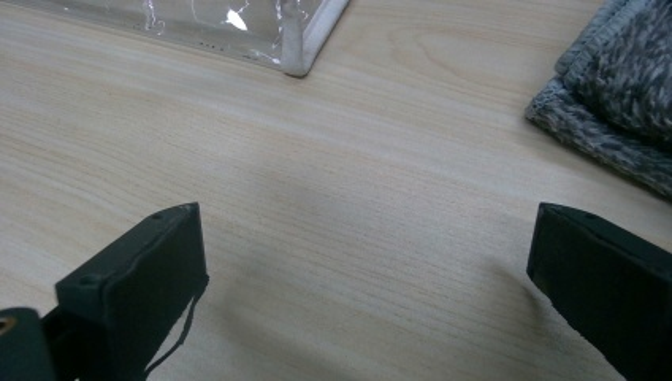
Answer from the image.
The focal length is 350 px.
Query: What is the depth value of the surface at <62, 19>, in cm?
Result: Close to 18.0 cm.
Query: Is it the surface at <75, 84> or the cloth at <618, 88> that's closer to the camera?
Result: The cloth at <618, 88>, by the look of it.
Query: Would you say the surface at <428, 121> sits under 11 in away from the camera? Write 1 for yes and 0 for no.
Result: 1
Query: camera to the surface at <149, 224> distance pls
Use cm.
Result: It's 7.0 cm away.
